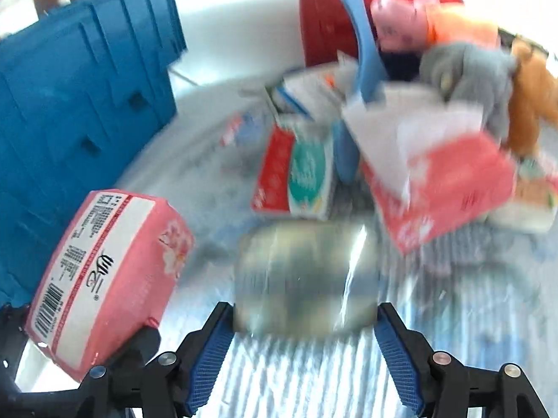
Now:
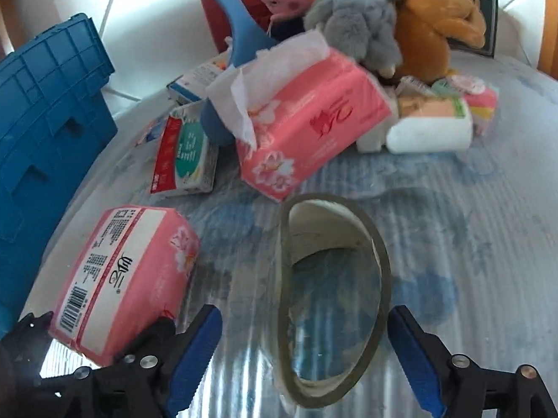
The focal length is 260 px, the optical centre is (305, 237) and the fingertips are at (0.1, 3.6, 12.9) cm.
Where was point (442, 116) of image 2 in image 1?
[537, 202]
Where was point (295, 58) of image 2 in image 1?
[451, 127]
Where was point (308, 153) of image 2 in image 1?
[446, 221]
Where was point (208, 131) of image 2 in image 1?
[341, 164]
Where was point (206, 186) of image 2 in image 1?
[325, 220]
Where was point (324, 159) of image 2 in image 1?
[455, 228]
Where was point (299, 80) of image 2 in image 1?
[450, 149]
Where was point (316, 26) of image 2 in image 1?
[443, 78]
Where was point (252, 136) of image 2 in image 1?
[408, 193]
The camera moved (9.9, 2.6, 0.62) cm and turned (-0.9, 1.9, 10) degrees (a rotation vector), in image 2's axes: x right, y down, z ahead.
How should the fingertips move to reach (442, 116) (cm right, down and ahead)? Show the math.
Match in image 1: (537, 202)
Lens distortion: too large to triangulate
Depth by eye ≈ 17.4 cm
Right of the camera ≈ 11.1 cm
Down from the camera ≈ -9.9 cm
From the fingertips = (right, down, depth) − fingertips = (11.1, -9.9, 17.4) − (0.1, 3.6, 12.9) = (11.0, -13.5, 4.5) cm
Between the fingers? no
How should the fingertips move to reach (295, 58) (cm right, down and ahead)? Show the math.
Match in image 1: (451, 127)
Lens distortion: too large to triangulate
Depth by eye ≈ 16.2 cm
Right of the camera ≈ -0.8 cm
Down from the camera ≈ -13.5 cm
From the fingertips = (right, down, depth) − fingertips = (-0.8, -13.5, 16.2) − (0.1, 3.6, 12.9) = (-0.9, -17.1, 3.3) cm
Between the fingers? no
